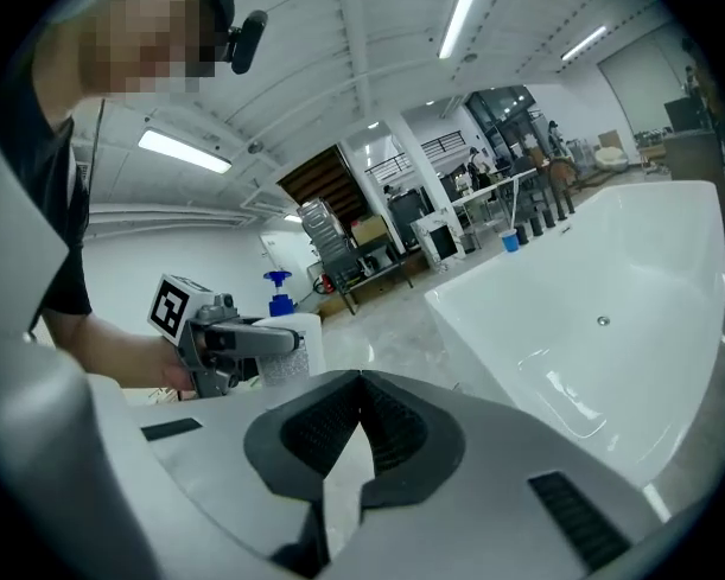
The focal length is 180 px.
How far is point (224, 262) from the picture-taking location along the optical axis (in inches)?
106.90

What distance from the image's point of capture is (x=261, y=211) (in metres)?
3.48

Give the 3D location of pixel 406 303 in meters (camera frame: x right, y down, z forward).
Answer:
(0.530, 0.159, 2.127)

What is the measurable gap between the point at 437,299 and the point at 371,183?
286.0 centimetres

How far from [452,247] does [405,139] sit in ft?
6.14

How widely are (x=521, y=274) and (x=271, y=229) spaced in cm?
546.5

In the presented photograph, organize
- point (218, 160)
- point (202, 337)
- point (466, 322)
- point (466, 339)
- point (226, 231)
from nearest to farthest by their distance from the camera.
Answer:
point (202, 337), point (466, 339), point (466, 322), point (218, 160), point (226, 231)

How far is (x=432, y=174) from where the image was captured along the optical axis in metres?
2.37

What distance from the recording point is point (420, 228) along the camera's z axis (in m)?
2.25

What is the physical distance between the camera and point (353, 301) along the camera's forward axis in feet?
10.07

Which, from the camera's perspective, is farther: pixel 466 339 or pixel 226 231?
pixel 226 231

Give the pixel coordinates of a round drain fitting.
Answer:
(603, 323)

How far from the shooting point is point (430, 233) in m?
2.25

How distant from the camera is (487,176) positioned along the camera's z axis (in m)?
3.46

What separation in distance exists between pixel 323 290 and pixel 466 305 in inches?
138.41

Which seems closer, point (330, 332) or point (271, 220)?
point (330, 332)

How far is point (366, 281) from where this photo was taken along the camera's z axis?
257.9cm

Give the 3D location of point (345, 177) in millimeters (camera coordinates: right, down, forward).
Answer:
(-354, -2416, 3430)
